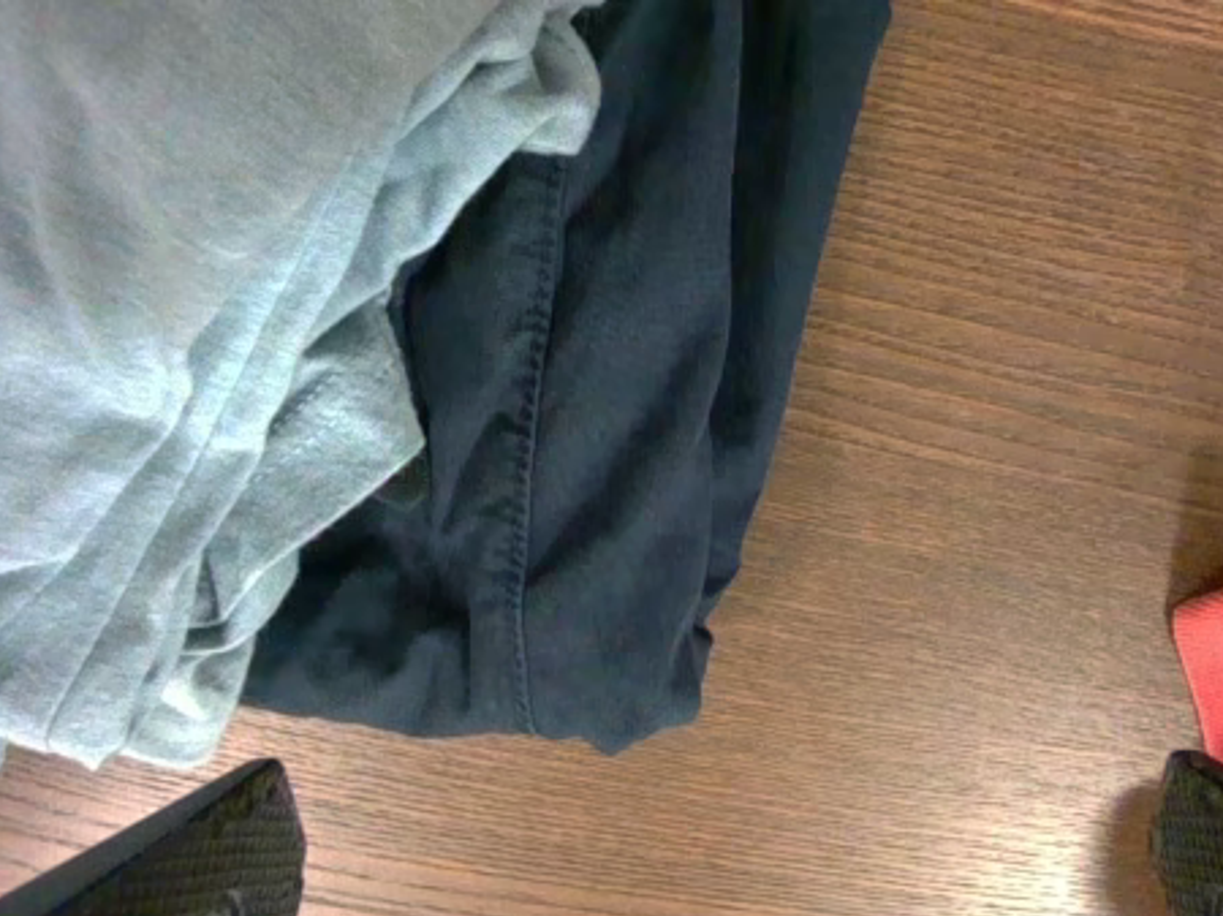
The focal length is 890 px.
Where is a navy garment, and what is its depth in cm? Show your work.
Pixel: (498, 602)
Edge pixels: (403, 304), (781, 415)
Size in pixels = √((781 - 403)² + (415 - 304)²) = 394 px
Physical size ≈ 8.2 cm
Distance = focal length · physical size / size in pixels = 890 · 8.2 / 394 = 18.5 cm
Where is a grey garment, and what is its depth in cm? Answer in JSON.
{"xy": [167, 172], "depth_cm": 11.9}
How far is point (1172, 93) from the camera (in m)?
0.198
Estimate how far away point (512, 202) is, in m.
0.163
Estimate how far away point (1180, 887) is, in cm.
9.0
